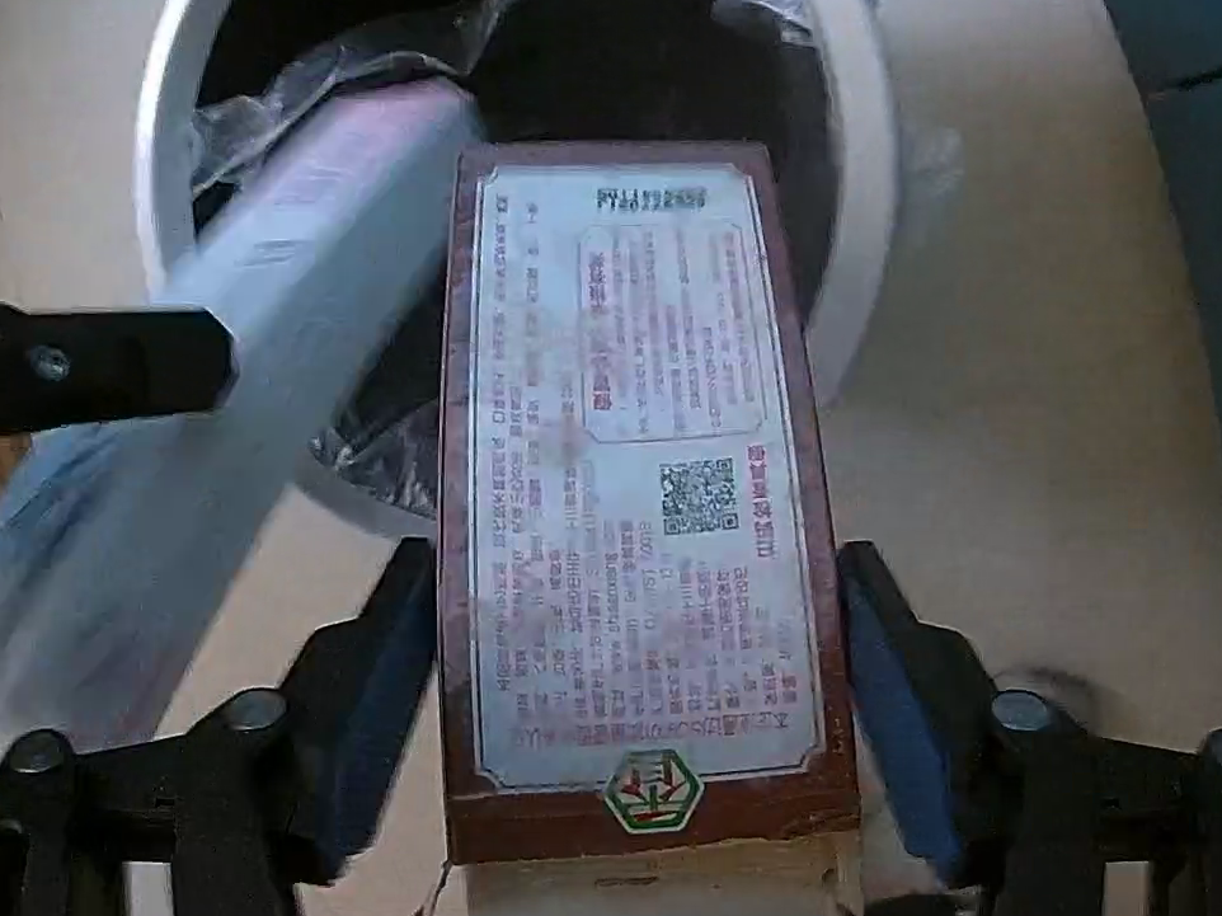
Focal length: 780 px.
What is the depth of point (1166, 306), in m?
0.366
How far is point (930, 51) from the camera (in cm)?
37.9
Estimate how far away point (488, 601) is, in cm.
10.4
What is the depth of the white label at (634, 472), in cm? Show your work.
Physical size ≈ 4.9 cm
Edge pixels: (470, 481), (794, 464)
Apparent size = √((794 − 470)² + (481 − 464)²) = 324 px
Distance from the camera = focal length × physical size ÷ apparent size = 780 × 4.9 ÷ 324 = 11.8 cm
